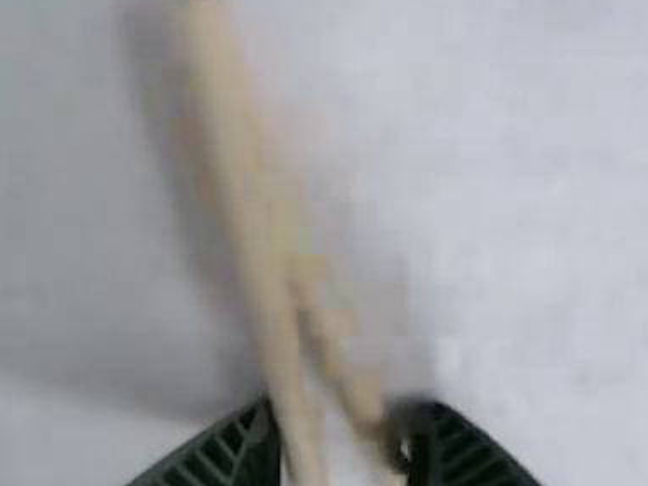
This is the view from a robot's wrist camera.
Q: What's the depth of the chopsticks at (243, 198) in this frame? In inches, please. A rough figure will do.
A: It's about 5 in away.
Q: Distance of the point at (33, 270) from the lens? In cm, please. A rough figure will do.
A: The point at (33, 270) sits about 12 cm away.
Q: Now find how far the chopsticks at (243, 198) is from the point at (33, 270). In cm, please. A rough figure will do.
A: Straight line: 4 cm.
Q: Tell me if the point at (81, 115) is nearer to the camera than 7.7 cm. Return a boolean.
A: False
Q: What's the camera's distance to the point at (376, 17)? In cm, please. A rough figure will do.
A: I'd say 10 cm.
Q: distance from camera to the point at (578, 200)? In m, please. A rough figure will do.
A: It's about 0.12 m away.
